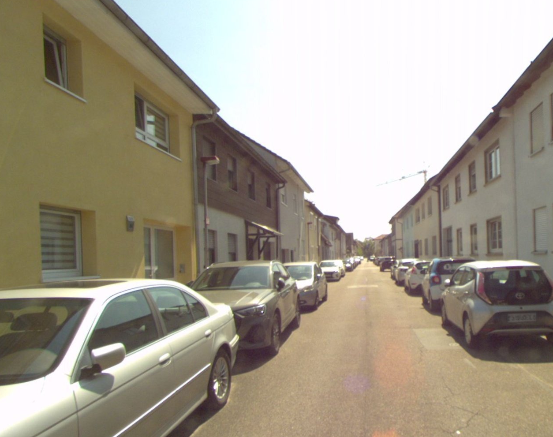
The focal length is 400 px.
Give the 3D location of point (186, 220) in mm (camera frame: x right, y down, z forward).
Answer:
(-2183, 92, 11385)

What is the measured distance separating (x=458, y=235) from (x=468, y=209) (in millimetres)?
2636

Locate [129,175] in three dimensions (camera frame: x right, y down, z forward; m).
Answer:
(-2.77, -0.80, 9.05)

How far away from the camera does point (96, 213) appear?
7.98 metres

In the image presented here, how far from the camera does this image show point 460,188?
64.3 ft

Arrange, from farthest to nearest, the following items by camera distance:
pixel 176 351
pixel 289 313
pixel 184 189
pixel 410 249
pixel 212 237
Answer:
pixel 410 249 → pixel 212 237 → pixel 184 189 → pixel 289 313 → pixel 176 351

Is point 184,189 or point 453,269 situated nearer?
point 453,269

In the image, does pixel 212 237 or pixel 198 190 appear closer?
pixel 198 190

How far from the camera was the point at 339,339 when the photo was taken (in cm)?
803

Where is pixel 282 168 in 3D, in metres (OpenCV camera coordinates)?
(0.58, -2.77, 23.61)

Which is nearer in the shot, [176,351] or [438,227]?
[176,351]

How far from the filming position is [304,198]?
3158cm

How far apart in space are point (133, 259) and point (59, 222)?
65.0 inches

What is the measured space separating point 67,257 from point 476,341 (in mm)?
7017

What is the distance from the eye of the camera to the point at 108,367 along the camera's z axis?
3.39 metres

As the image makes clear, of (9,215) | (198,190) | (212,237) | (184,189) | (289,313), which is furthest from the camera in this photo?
(212,237)

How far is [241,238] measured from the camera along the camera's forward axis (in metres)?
16.0

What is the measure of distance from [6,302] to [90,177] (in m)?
2.58

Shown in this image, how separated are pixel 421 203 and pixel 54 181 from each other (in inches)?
1169

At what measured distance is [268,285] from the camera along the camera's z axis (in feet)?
24.3

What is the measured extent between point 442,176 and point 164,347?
2045cm

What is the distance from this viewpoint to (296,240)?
2748 centimetres

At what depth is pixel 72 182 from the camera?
7507 millimetres
